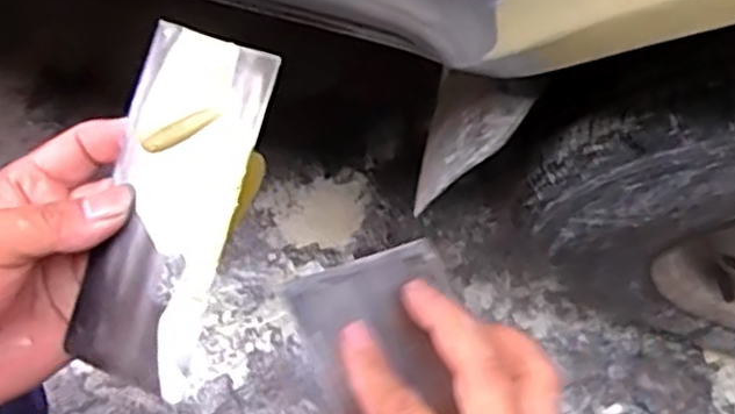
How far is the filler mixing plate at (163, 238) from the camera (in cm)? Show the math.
Endpoints: (216, 37), (117, 379)
True size ~ 13.6 cm
Apparent size = sqrt((216 - 117)**2 + (379 - 37)**2) = 356 px
Focal length ~ 780 px
Depth = focal length * true size / apparent size = 780 * 13.6 / 356 = 29.8 cm
